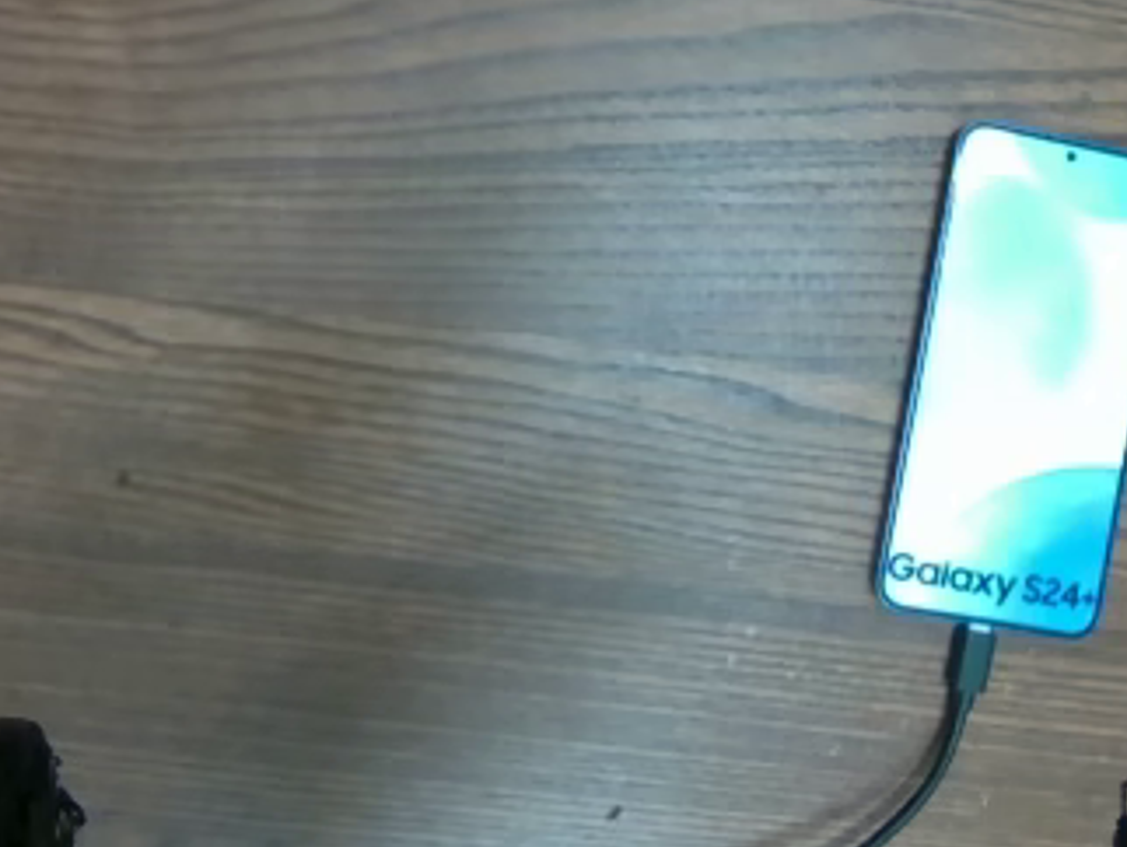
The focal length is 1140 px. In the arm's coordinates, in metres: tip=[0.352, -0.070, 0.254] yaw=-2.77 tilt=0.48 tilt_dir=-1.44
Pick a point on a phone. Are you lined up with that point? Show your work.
Phone: at (1055, 204)
Going straight down, the gripper lands at: (511, 498)
Offset right in the picture ≈ 0.171 m
Offset up in the picture ≈ 0.095 m
Picture right, in the arm's axes = (cos(yaw), sin(yaw)) = (cos(-2.77), sin(-2.77)) = (-0.932, -0.363)
Picture up, in the arm's axes = (-sin(yaw), cos(yaw)) = (0.363, -0.932)
Move = offset right × picture right + offset up × picture up = 0.171 × (-0.932, -0.363) + 0.095 × (0.363, -0.932) = (-0.125, -0.151) m
Goal = tip + move = (0.352, -0.070) + (-0.125, -0.151) = (0.227, -0.221) m
Distance to move = √((-0.125)² + (-0.151)²) = 0.196 m
Lined up (within 0.02 m)? 0.196 ≥ 0.02, so no
